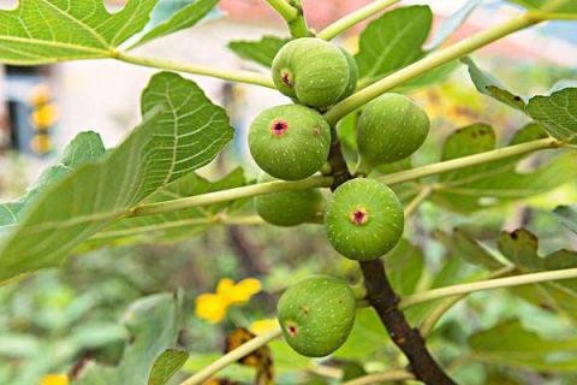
The yellow flower at (x=225, y=298), length end to end? Use millimetres.
62
Between the cluster of figs at (x=350, y=201) and the green fig at (x=290, y=141), what's the distance? Use millimetres.
45
real length of the cluster of figs? Use millimetres.
153
